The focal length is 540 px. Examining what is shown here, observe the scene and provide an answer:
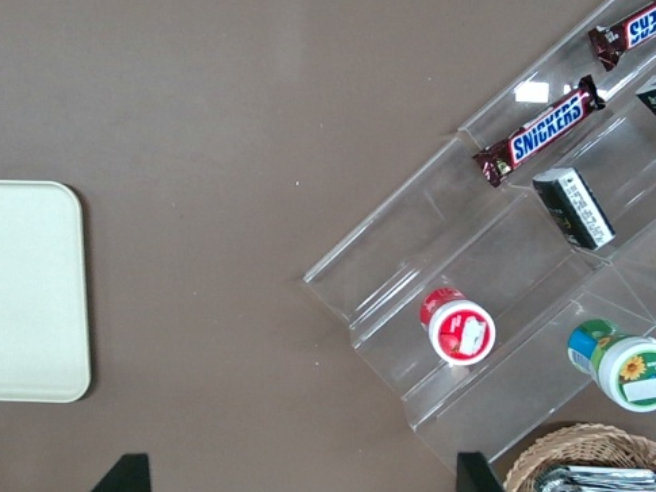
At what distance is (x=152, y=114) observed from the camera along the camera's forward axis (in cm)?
60.0

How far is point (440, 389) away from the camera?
1.683ft

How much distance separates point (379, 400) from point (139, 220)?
13.58 inches

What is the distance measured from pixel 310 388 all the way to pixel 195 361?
0.456 ft

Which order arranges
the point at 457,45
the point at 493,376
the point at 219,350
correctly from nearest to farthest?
the point at 493,376
the point at 457,45
the point at 219,350

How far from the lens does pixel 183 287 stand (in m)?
0.620

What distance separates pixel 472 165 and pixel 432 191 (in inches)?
2.02

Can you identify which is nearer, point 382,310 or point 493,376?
point 493,376

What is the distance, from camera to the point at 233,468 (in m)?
0.645

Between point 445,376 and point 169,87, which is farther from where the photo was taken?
point 169,87

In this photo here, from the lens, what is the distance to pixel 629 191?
1.887 feet

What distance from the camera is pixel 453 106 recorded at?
0.581 metres

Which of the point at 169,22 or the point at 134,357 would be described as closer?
the point at 169,22

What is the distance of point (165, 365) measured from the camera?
2.076 ft

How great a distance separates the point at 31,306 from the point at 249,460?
1.025 ft

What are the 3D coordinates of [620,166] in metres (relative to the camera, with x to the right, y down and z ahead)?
(0.313, -0.085, 0.576)

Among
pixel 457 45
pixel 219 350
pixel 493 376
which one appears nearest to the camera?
pixel 493 376

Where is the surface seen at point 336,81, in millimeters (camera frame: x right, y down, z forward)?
(9, -176, 584)

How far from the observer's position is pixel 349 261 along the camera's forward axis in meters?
0.602

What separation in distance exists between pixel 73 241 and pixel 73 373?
0.158 meters

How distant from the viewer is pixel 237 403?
634 millimetres

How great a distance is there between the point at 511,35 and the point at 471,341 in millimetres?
346

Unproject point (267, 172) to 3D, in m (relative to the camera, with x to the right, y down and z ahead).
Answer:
(-0.067, -0.081, 0.600)
